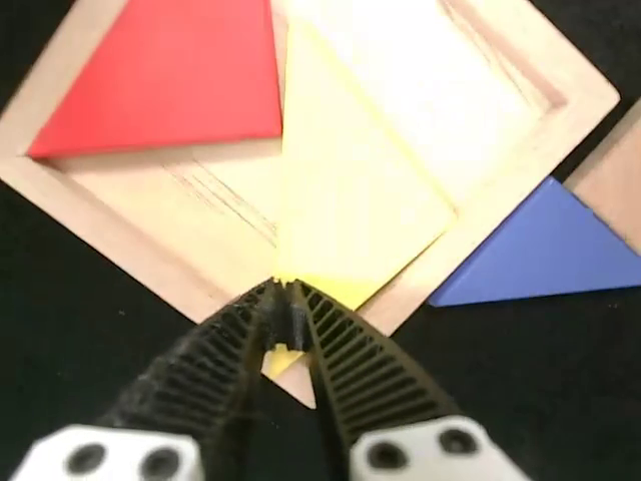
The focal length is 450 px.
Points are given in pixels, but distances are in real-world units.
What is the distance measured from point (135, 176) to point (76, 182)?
0.017 metres

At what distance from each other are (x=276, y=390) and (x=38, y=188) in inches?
3.60

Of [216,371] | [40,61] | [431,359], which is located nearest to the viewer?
[216,371]

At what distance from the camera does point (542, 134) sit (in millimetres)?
125

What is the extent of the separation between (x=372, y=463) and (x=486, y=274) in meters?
0.073

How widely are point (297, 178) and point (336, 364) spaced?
5.4cm

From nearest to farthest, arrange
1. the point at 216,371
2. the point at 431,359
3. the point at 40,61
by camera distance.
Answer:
the point at 216,371 → the point at 40,61 → the point at 431,359

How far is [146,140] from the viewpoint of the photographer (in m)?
0.122

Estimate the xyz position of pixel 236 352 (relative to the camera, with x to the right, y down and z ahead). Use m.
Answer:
(-0.017, 0.026, 0.100)

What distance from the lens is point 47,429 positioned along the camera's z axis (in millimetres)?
147

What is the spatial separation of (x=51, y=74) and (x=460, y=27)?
4.23 inches

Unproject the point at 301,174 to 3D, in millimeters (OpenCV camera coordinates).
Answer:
(-4, -17, 128)

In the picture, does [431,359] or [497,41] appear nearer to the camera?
[497,41]

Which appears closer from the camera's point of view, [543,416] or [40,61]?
[40,61]

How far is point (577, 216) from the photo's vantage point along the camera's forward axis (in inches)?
4.91

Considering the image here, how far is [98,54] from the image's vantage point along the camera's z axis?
0.117 meters

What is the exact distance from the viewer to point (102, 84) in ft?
0.390

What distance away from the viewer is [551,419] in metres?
0.149

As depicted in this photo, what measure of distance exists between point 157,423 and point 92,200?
0.073 metres

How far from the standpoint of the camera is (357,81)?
0.406 feet

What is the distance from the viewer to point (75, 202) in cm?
12.8

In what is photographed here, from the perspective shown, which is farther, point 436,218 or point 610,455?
point 610,455

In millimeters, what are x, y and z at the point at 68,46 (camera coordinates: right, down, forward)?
(-63, -48, 117)
